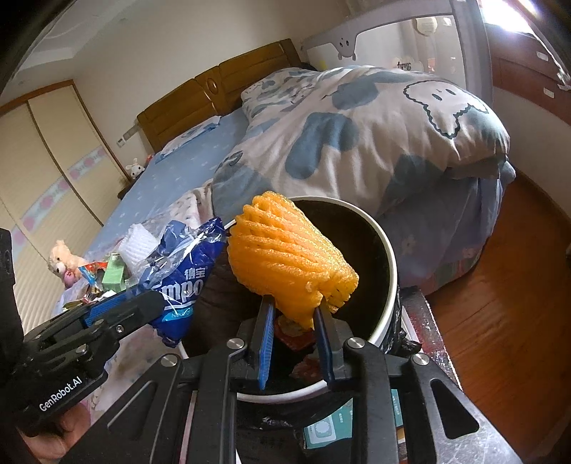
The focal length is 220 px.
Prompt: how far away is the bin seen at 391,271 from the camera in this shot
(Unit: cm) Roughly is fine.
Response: It's 14 centimeters away.

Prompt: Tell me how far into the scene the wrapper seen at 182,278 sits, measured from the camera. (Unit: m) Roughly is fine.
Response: 0.14 meters.

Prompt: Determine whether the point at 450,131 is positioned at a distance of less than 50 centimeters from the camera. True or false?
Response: True

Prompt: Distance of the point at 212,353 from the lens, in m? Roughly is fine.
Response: Somewhere near 0.07 meters.

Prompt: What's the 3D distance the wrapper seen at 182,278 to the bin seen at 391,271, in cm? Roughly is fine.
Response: Close to 14 centimeters.

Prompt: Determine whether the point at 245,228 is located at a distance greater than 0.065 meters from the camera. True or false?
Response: True

